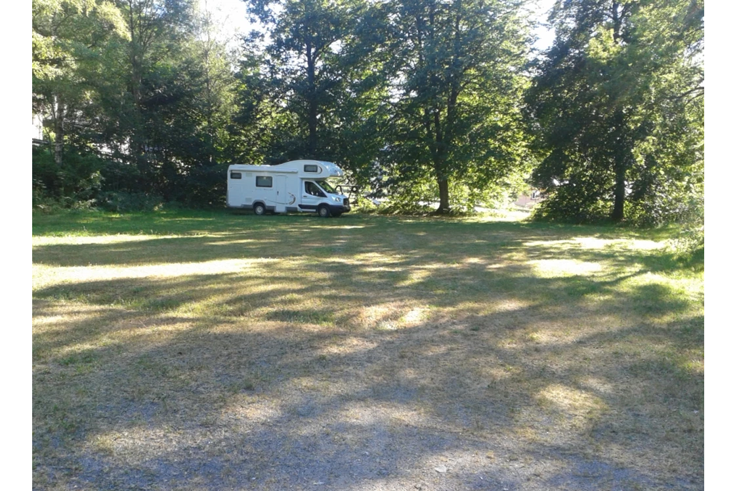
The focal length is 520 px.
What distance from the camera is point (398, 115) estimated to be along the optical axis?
26906 mm

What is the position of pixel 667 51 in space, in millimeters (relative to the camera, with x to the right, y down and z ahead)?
(7659, -4974, 13391)

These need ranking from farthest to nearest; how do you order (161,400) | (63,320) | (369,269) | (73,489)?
(369,269), (63,320), (161,400), (73,489)

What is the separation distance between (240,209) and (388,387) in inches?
1060

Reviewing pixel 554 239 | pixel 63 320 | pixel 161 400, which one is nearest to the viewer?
pixel 161 400

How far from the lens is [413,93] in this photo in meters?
26.0

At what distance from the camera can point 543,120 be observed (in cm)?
2406

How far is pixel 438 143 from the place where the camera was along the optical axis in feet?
85.6

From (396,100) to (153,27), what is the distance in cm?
1445

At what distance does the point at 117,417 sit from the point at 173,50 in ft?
103

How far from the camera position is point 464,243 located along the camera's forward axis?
560 inches

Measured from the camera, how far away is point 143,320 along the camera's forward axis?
5.83m

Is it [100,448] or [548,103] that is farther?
[548,103]

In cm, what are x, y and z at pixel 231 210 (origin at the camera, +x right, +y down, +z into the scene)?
(-786, -201, 2991)

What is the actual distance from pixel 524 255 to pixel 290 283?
620 centimetres

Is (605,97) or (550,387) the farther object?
(605,97)

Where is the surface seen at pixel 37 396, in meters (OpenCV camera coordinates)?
(-2.42, 1.10, 3.81)

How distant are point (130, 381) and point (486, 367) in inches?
117

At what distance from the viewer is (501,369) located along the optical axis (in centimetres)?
459

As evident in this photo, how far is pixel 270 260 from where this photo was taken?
10.3m

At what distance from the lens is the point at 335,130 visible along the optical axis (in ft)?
99.3

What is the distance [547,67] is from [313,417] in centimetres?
2373
